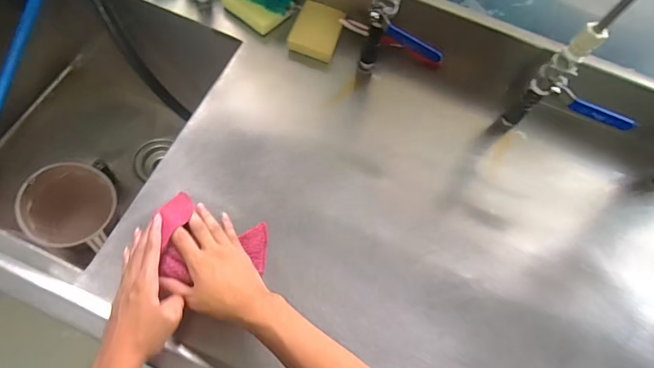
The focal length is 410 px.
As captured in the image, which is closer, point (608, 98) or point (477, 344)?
point (477, 344)

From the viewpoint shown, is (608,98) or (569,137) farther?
(608,98)

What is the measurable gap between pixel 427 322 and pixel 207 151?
379 mm

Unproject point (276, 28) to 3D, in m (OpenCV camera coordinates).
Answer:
(-0.086, -0.263, 0.682)

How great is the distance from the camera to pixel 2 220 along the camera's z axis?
933 mm

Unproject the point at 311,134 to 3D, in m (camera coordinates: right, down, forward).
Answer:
(-0.025, -0.076, 0.628)

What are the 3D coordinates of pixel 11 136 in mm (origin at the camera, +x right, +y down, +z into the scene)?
(-733, -111, 916)

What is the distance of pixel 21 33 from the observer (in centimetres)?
70.6

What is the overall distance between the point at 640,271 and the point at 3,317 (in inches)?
60.49

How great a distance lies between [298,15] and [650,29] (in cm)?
122.6

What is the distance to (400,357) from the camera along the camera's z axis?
1.704ft

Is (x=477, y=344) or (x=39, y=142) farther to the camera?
(x=39, y=142)

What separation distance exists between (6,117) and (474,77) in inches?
38.69

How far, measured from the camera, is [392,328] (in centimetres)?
53.3

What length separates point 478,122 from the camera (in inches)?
27.53

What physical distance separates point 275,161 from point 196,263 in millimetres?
193

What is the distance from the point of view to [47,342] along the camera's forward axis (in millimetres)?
1246

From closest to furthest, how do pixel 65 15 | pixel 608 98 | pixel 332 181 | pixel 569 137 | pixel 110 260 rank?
pixel 110 260, pixel 332 181, pixel 569 137, pixel 608 98, pixel 65 15

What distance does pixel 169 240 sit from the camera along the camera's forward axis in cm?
49.4

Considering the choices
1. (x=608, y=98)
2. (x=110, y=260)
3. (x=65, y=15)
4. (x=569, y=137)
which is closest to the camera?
(x=110, y=260)

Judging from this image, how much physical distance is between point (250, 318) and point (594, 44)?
509 millimetres

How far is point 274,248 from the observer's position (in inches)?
21.73

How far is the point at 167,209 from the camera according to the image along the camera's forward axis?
0.520 metres
